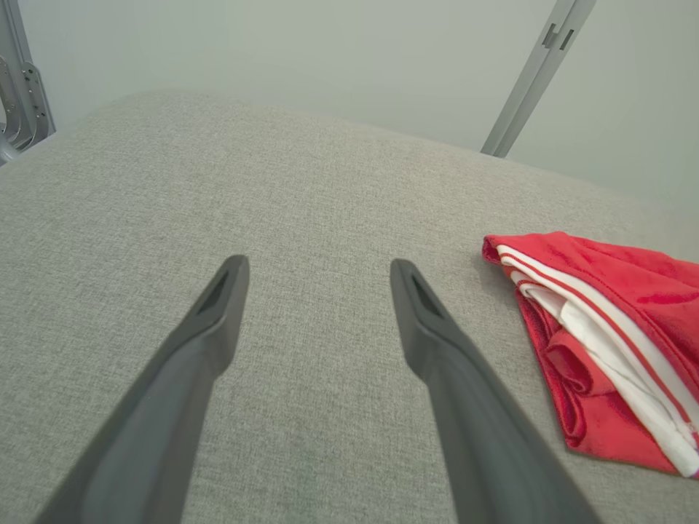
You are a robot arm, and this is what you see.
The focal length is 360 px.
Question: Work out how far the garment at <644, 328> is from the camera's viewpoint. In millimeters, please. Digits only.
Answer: 209

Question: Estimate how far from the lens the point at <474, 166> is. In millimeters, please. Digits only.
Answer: 401

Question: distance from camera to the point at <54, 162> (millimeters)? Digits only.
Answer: 250

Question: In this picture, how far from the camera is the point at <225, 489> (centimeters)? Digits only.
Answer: 14.3

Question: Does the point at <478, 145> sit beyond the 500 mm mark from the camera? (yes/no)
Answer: yes

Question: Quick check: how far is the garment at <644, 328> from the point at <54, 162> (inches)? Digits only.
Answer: 16.4

